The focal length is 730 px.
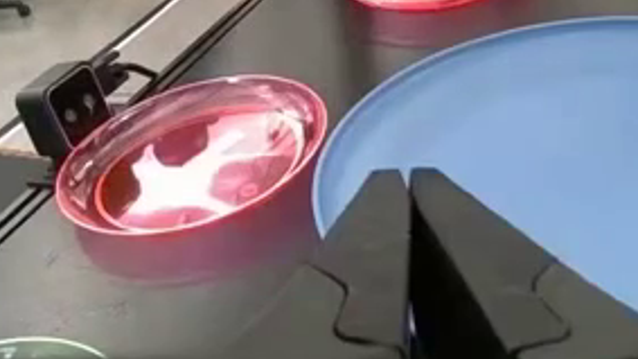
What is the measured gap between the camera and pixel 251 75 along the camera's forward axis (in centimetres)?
47.5

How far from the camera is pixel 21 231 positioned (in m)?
0.41

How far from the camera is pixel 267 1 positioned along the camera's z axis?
635 millimetres

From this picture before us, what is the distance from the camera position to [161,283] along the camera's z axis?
0.35m

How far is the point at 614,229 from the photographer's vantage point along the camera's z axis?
300 millimetres

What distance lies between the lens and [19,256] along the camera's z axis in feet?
1.29

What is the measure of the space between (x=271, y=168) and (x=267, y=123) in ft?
0.16

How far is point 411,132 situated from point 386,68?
0.10 m

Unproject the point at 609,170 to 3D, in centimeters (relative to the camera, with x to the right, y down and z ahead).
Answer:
(13.2, -0.5, 33.1)

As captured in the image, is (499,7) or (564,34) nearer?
(564,34)

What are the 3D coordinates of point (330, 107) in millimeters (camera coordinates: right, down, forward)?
(7, -45, 449)

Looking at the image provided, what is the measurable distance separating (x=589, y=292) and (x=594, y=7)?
0.46 metres

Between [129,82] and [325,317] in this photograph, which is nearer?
[325,317]

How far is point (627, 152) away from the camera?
1.110 ft

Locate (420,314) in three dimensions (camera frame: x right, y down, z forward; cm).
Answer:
(1.2, 1.6, 9.2)

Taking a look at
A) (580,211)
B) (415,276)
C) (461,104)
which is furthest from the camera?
(461,104)

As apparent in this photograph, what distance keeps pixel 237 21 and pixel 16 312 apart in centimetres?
32.8

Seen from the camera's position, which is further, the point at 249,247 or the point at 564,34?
the point at 564,34

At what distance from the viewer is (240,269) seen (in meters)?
0.34

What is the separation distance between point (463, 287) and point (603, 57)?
365 millimetres

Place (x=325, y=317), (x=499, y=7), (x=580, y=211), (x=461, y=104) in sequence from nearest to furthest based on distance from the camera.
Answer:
1. (x=325, y=317)
2. (x=580, y=211)
3. (x=461, y=104)
4. (x=499, y=7)

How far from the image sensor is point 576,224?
30.8 cm

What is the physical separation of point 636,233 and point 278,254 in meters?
0.15
